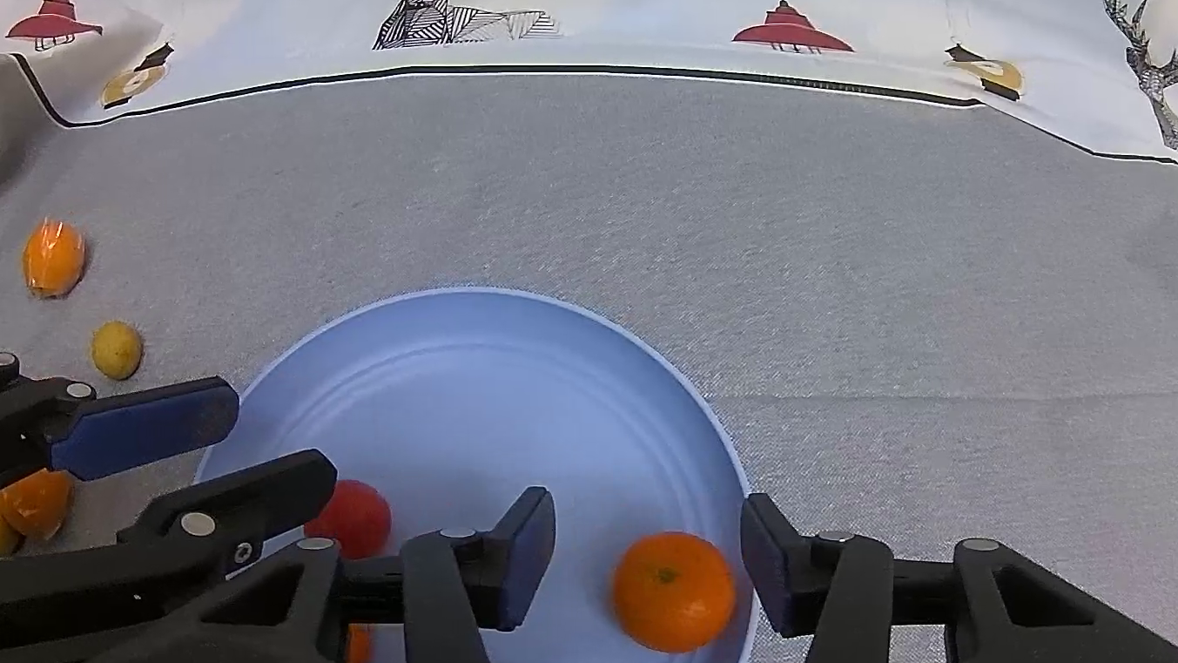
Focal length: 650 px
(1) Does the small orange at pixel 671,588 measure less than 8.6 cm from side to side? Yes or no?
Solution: yes
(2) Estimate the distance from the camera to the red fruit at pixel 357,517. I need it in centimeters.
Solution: 19.1 cm
